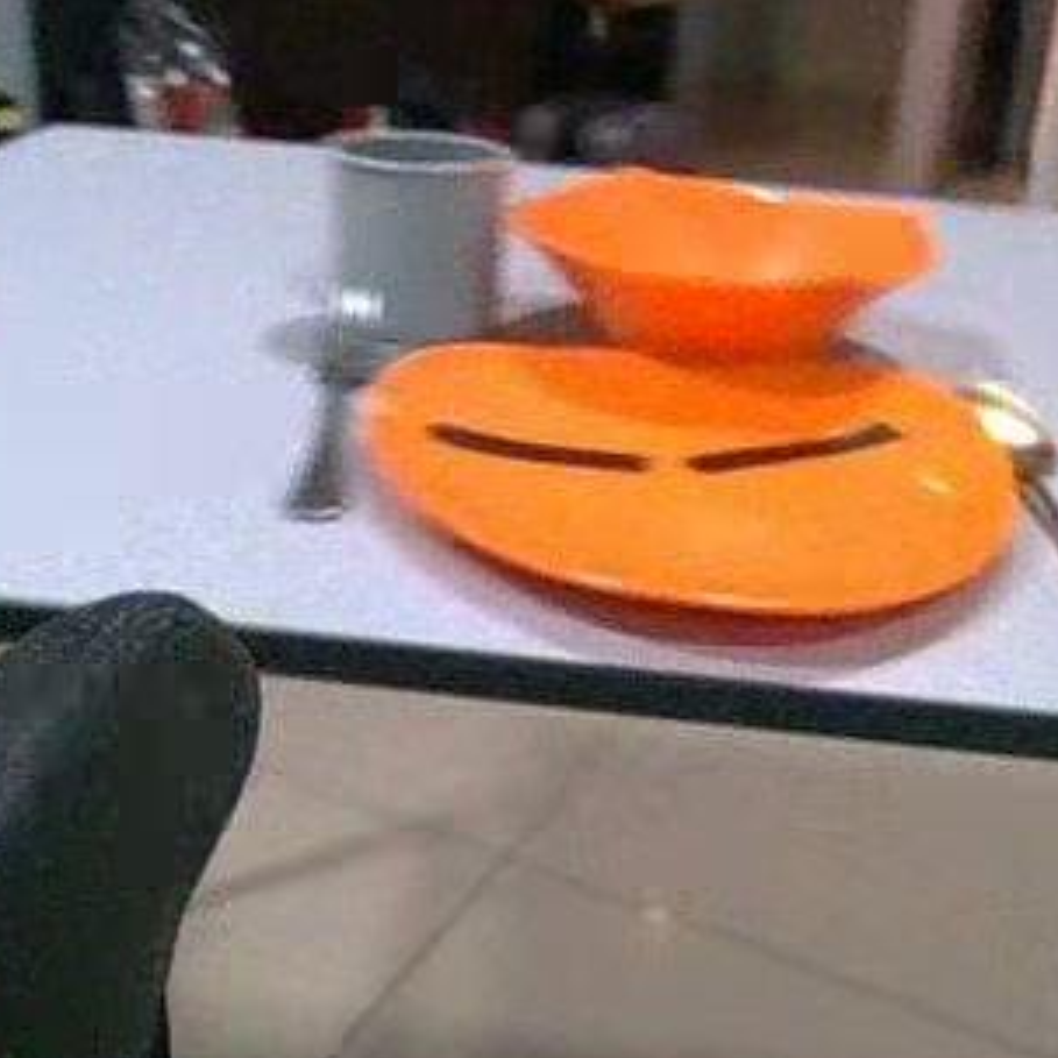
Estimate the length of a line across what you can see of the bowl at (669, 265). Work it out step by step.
Actual size ≈ 13.2 cm
Opposite edges: (541, 248), (880, 294)
Size in the image = √((880 - 541)² + (294 - 248)²) = 342 px
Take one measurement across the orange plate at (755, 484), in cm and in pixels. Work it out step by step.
Actual size ≈ 20.6 cm
Opposite edges: (379, 466), (1013, 498)
Size in the image = √((1013 - 379)² + (498 - 466)²) = 635 px
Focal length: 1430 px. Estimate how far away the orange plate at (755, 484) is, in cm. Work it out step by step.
Distance from the camera = focal length × actual size / size in the image = 1430 × 20.6 / 635 = 46.4 cm
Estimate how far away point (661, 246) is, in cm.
64.1
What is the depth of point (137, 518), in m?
0.443
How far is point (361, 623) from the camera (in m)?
0.392
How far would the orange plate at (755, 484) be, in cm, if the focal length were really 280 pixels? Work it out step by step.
Distance from the camera = focal length × actual size / size in the image = 280 × 20.6 / 635 = 9.1 cm
